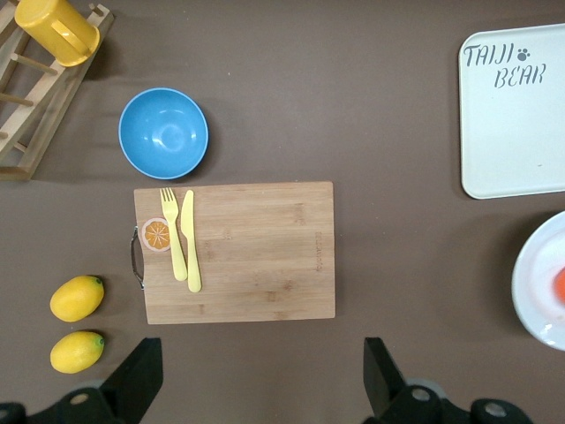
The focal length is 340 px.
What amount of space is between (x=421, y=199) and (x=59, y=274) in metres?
0.641

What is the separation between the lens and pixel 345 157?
0.570m

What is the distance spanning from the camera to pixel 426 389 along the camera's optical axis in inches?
4.14

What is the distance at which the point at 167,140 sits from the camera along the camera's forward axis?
55.4 centimetres

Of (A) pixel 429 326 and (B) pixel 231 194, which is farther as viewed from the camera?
(A) pixel 429 326

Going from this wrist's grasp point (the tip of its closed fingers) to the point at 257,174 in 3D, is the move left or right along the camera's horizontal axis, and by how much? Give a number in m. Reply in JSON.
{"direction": "left", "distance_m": 0.036}

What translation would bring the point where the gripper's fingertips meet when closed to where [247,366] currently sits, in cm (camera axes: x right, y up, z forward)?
(-5.8, -21.1, 45.5)

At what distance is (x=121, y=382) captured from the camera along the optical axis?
11.5 centimetres

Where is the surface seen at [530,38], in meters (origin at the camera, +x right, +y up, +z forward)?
(0.392, 0.284, 0.544)

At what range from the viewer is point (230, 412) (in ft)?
2.075

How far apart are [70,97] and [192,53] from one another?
0.688 feet

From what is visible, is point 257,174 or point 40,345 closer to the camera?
point 257,174

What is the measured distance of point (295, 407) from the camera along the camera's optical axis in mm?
632

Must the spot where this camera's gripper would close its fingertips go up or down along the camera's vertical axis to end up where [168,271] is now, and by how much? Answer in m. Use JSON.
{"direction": "down", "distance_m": 0.033}

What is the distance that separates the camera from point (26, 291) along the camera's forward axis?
599mm

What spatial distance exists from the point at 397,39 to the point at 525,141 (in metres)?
0.273

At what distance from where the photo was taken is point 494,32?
54.2cm

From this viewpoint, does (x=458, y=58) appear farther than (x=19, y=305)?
No

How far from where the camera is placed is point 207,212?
22.33 inches

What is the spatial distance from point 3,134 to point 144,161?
187mm

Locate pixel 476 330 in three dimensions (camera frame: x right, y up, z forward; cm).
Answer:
(34.4, -20.7, 61.1)

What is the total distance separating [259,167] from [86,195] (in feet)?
0.983

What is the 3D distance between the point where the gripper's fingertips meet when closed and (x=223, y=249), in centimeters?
42.2

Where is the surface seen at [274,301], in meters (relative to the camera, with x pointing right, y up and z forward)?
(-0.019, -0.147, 0.589)

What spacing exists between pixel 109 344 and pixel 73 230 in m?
0.214
